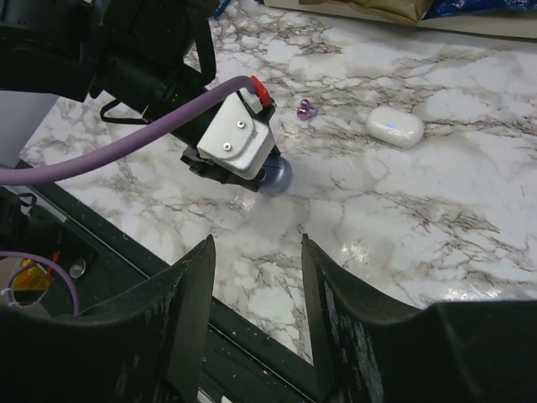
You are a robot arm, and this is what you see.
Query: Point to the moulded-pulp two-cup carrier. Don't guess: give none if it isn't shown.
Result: none
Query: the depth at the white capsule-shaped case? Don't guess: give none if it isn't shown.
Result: 37.3 cm.
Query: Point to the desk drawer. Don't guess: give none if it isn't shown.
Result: none
